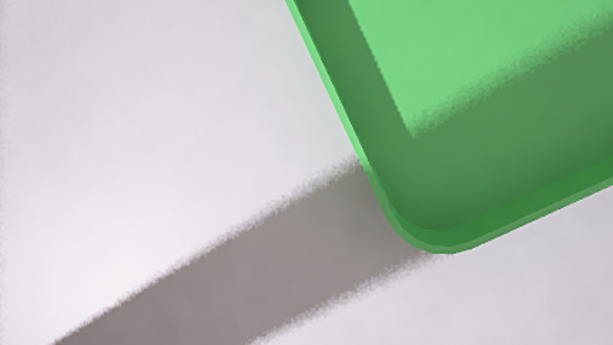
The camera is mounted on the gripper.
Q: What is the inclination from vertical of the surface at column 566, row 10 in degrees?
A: 90 degrees
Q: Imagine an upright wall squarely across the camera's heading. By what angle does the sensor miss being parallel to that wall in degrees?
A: 81 degrees
